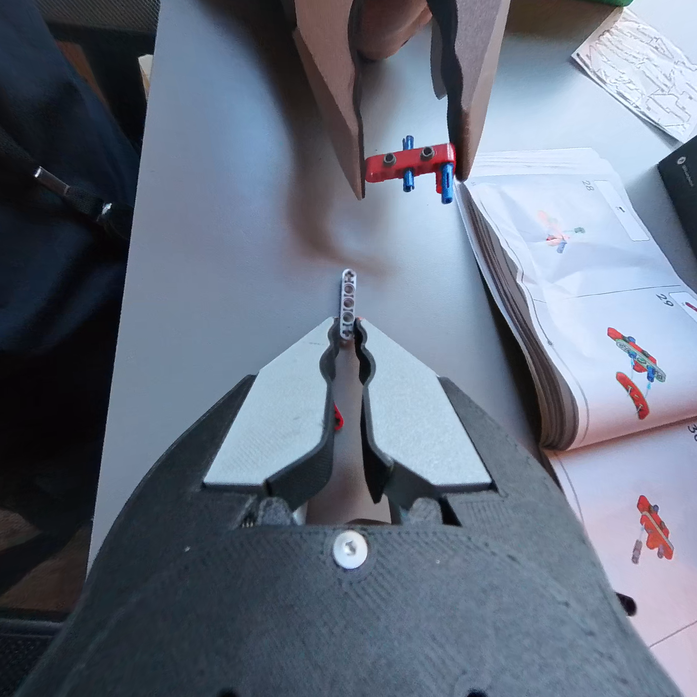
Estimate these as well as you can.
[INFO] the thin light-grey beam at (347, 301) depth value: 16 centimetres.
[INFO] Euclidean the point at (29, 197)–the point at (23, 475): 22 centimetres.
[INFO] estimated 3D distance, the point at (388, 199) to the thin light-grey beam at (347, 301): 8 centimetres.
